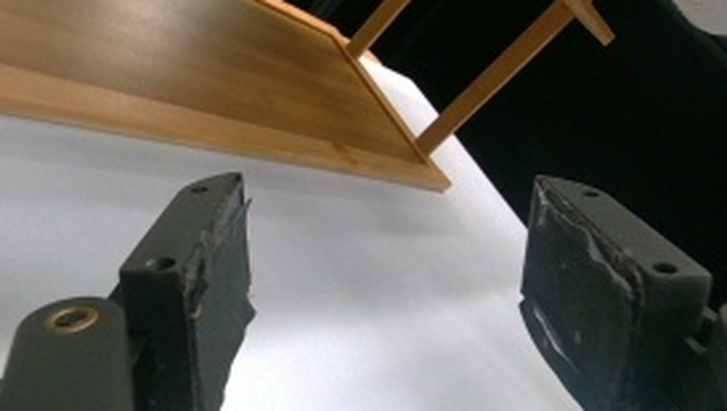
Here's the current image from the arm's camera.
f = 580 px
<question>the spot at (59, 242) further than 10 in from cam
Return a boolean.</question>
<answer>false</answer>
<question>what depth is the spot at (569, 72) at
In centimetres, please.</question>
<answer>127.9 cm or so.</answer>
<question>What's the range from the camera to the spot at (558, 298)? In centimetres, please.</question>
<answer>Estimated at 10.1 cm.</answer>
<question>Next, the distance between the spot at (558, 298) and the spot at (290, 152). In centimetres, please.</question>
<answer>~27.3 cm</answer>
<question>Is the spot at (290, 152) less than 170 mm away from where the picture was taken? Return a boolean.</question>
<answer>false</answer>
